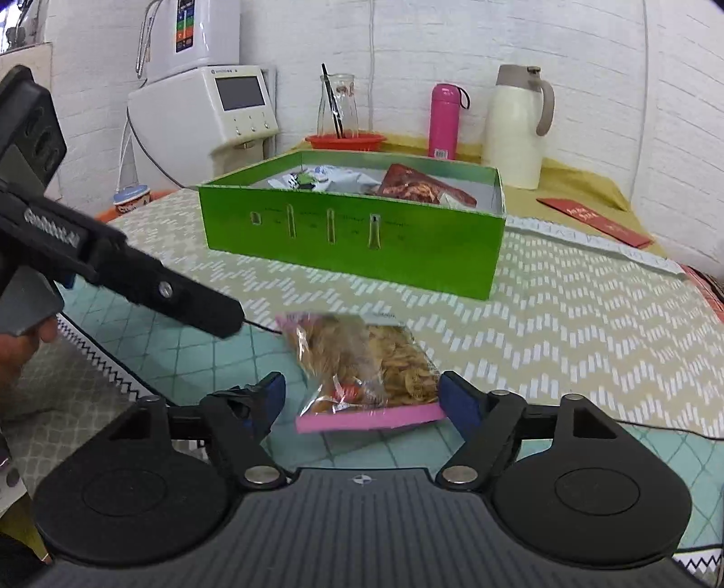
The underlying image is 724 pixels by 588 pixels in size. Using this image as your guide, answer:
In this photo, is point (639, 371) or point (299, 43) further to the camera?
point (299, 43)

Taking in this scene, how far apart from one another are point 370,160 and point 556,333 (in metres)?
0.32

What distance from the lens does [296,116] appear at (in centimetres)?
82.8

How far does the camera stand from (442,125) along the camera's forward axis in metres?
0.64

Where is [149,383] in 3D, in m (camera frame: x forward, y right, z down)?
(0.168, -0.129, 0.054)

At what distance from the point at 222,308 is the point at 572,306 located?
0.25 meters

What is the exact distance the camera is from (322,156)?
0.44m

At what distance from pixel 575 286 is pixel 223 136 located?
0.76 metres

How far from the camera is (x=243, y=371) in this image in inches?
7.21

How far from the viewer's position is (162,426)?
2.55 inches

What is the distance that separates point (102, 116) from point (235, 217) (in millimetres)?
982

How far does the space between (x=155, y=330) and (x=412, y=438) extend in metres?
0.19

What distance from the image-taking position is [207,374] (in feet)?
0.59

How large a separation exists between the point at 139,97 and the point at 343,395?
106.8 cm

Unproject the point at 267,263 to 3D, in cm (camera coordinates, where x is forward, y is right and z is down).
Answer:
(29.6, -8.6, -2.8)

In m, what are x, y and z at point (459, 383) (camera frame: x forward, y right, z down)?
(0.118, 0.035, 0.033)

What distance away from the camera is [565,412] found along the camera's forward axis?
0.07 m

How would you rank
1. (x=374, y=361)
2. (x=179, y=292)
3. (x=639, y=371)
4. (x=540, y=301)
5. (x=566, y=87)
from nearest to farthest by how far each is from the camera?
(x=179, y=292) → (x=374, y=361) → (x=639, y=371) → (x=540, y=301) → (x=566, y=87)

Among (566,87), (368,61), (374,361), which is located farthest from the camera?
(368,61)

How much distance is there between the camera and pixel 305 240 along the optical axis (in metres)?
0.27

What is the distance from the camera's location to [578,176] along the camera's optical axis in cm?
60.1

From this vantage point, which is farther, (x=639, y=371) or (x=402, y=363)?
(x=639, y=371)

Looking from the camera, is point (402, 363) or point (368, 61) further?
point (368, 61)
